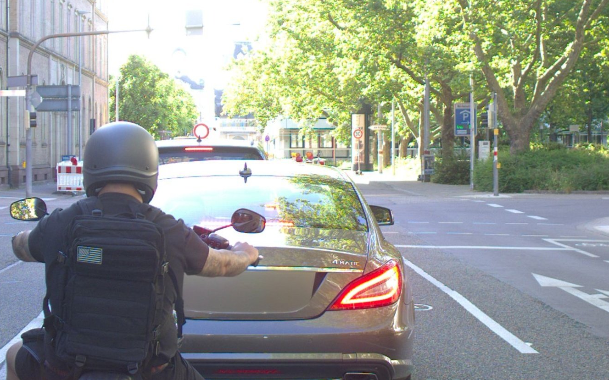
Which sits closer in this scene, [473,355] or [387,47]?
[473,355]

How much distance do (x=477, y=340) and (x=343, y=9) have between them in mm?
63341

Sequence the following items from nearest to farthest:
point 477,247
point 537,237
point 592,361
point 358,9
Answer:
point 592,361
point 477,247
point 537,237
point 358,9

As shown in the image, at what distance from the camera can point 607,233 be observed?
97.1 feet

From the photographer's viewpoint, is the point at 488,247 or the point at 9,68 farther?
the point at 9,68

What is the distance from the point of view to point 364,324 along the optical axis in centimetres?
796

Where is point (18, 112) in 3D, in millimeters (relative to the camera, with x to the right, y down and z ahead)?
(-10896, -2933, 59656)

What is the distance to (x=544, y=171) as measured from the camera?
180 feet

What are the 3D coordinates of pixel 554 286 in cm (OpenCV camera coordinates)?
(283, 109, 1791)

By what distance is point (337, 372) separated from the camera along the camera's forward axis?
7.96 meters

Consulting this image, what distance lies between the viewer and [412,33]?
70.0 m

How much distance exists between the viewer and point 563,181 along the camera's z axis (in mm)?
53971

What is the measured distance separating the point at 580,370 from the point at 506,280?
7.57 m

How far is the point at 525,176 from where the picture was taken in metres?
55.3

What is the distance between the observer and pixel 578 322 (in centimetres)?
1429

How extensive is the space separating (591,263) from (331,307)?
1478cm

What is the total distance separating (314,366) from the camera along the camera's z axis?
7972mm

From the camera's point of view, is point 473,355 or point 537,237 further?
point 537,237

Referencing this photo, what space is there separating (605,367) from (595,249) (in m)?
14.4

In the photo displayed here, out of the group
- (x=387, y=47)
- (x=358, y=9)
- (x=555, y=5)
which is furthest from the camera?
(x=358, y=9)

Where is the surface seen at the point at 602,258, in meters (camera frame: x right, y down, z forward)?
(4.37, 1.00, 23.20)

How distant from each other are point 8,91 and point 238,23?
10.2 m

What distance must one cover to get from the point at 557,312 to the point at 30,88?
47.3m
